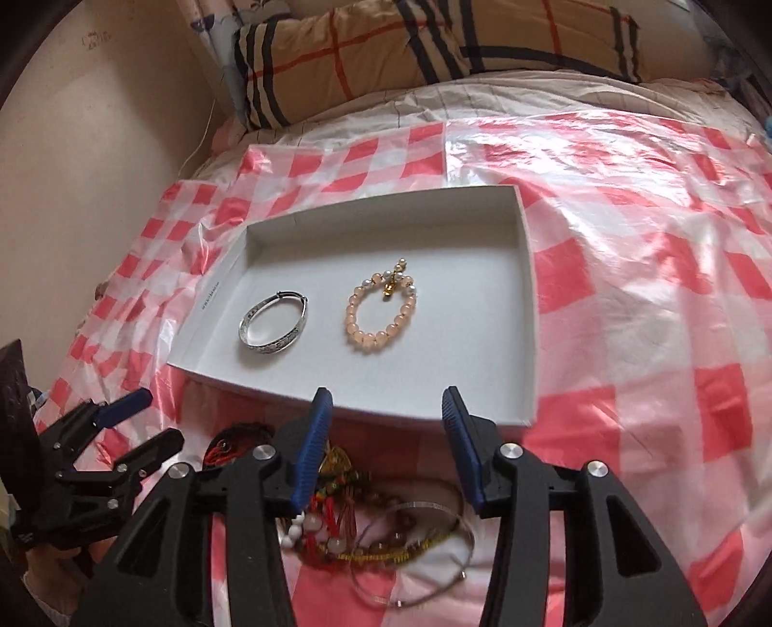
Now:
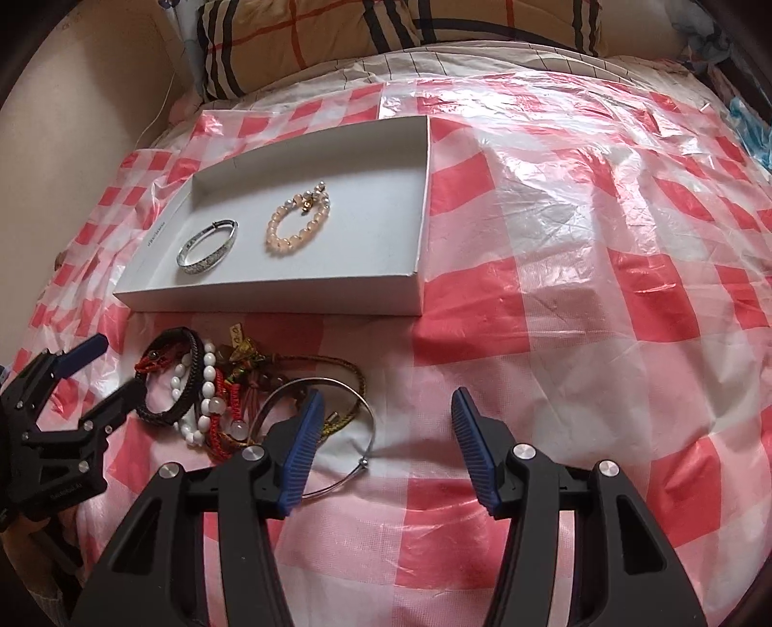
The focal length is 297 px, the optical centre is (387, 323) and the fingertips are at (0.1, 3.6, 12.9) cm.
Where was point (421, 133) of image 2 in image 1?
[508, 208]
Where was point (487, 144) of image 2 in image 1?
[576, 224]
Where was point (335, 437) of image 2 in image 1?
[434, 552]
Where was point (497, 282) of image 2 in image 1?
[599, 414]
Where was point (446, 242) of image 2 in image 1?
[543, 354]
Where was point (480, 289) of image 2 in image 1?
[583, 420]
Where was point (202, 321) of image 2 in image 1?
[277, 414]
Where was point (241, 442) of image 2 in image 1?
[338, 555]
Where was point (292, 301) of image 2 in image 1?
[390, 422]
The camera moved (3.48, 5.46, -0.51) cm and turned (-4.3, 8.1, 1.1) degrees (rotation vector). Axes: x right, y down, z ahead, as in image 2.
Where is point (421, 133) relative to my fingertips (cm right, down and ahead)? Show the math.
Same point in image 1: (508, 208)
Lens distortion: too large to triangulate
Estimated depth ≈ 22.3 cm
Right of the camera ≈ 3.0 cm
Down from the camera ≈ -16.8 cm
From the fingertips = (right, down, depth) − fingertips = (3.0, -16.8, 22.3) − (0.1, 3.6, 12.9) = (2.9, -20.4, 9.4) cm
Would closing now pinch that exact spot? no
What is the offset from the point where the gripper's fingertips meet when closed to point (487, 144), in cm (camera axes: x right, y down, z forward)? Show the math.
Same point in image 1: (576, 224)
Lens distortion: too large to triangulate
Estimated depth ≈ 19.7 cm
Right of the camera ≈ 8.0 cm
Down from the camera ≈ -14.3 cm
From the fingertips = (right, down, depth) − fingertips = (8.0, -14.3, 19.7) − (0.1, 3.6, 12.9) = (7.9, -17.9, 6.8) cm
Would closing now pinch that exact spot? no
